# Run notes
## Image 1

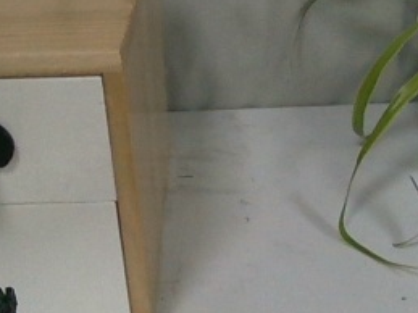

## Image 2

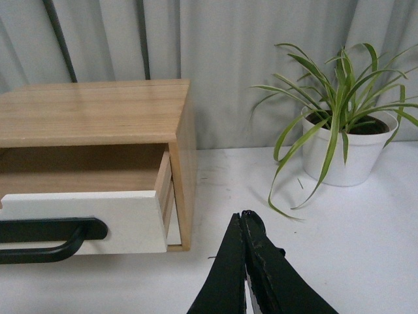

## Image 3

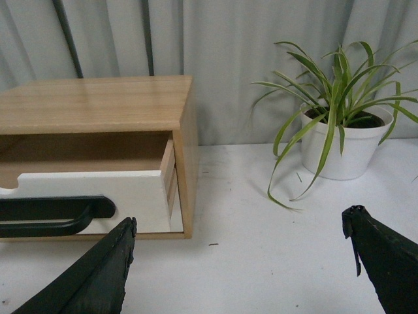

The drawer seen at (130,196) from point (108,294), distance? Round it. 18cm.
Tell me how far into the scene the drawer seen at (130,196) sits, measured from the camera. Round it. 26cm.
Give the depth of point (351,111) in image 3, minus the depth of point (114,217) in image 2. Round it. 29cm.
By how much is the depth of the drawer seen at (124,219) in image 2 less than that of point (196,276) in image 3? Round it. 13cm.
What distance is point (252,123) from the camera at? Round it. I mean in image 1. 70cm.
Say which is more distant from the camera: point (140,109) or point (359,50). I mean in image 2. Point (359,50).
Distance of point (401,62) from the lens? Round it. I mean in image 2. 54cm.
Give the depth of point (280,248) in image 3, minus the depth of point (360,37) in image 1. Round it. -26cm.
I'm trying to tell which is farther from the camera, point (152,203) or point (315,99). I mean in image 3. Point (315,99).
